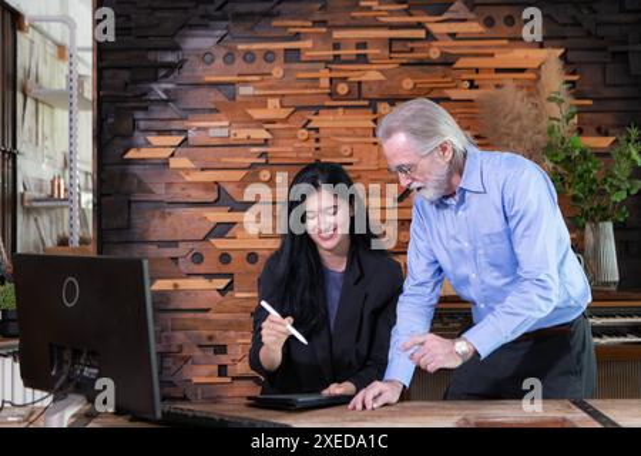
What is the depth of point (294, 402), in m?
2.223
